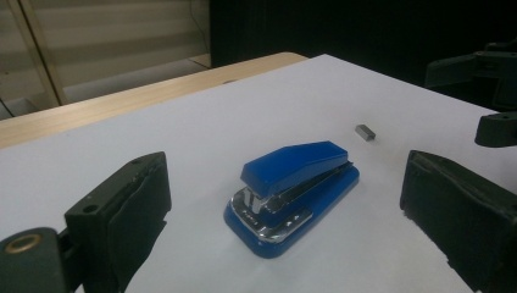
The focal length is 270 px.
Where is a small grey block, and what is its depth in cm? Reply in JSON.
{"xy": [363, 131], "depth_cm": 32.8}
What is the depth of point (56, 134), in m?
0.27
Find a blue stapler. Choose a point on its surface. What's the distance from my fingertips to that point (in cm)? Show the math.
Where the fingertips would meet: pixel (281, 164), depth: about 11.4 cm
Blue stapler: pixel (299, 180), depth: about 19.2 cm
Ahead = object depth - fingertip depth = 19.2 - 11.4 = 7.8 cm
Right of the fingertips: about 2.0 cm
Down from the fingertips: about 1.7 cm
Total distance = sqrt(ahead^2 + right^2 + down^2) = sqrt(7.8^2 + 2.0^2 + 1.7^2) = 8.2 cm
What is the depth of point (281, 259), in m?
0.19
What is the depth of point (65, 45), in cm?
115.5
